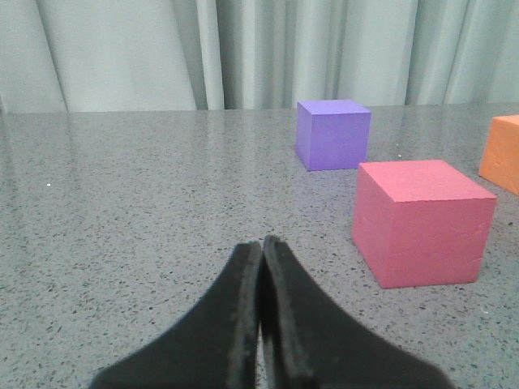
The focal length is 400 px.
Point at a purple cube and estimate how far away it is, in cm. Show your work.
Pixel: (332, 134)
Opposite edges: (296, 135), (369, 135)
Size in the image = 369 - 296 = 73 px
Real size ≈ 7.9 cm
Distance = focal length * real size / size in the image = 400 * 7.9 / 73 = 43.3 cm
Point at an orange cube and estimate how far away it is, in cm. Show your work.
Pixel: (503, 153)
Opposite edges: (499, 116), (499, 185)
Size in the image = 185 - 116 = 69 px
Real size ≈ 6.5 cm
Distance = focal length * real size / size in the image = 400 * 6.5 / 69 = 37.7 cm
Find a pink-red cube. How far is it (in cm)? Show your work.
Pixel: (422, 223)
Opposite edges: (353, 224), (491, 224)
Size in the image = 491 - 353 = 138 px
Real size ≈ 8.4 cm
Distance = focal length * real size / size in the image = 400 * 8.4 / 138 = 24.3 cm
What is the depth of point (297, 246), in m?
0.28
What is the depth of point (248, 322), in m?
0.08
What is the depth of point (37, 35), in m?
0.56
